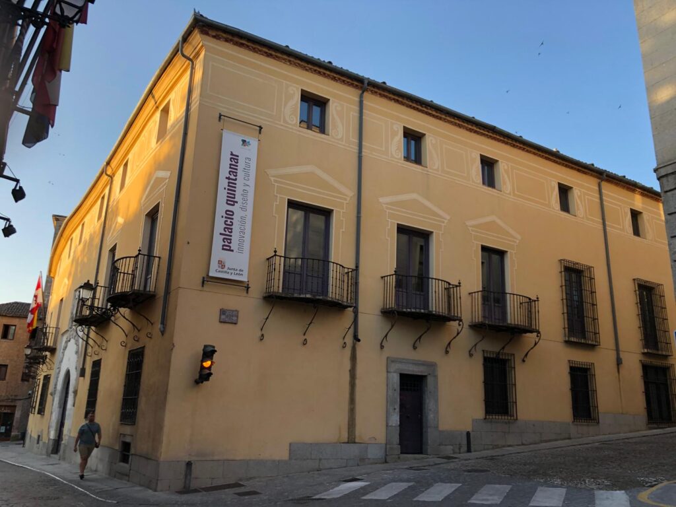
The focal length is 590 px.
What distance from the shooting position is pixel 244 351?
42.4 feet

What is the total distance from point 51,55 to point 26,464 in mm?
16352

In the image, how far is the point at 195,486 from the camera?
38.4ft

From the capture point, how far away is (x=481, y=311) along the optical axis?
16828 mm

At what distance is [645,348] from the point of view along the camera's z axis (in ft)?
67.1

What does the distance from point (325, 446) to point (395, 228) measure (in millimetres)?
5902

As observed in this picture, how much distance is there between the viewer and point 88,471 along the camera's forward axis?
52.1 ft

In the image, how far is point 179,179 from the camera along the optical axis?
45.1 ft

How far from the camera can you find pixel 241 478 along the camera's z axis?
12203 millimetres

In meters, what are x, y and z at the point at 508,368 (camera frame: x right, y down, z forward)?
(4.88, 3.30, 16.92)

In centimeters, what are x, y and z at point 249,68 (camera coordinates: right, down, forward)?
(-217, -454, 1455)

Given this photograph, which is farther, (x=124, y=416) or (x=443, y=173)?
(x=443, y=173)

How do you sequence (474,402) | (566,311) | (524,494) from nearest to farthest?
(524,494)
(474,402)
(566,311)

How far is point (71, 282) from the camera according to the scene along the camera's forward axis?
25688 millimetres

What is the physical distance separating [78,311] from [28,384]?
1142 inches

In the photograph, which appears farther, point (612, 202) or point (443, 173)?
point (612, 202)

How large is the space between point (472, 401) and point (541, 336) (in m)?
3.48

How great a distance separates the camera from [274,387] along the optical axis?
13.1m

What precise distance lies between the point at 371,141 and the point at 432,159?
2.16m

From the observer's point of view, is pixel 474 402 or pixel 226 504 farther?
pixel 474 402

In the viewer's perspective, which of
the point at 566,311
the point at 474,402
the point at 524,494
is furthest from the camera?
the point at 566,311

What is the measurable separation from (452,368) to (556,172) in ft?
28.3

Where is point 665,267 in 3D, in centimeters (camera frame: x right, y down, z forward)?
(1258, 52, 2273)
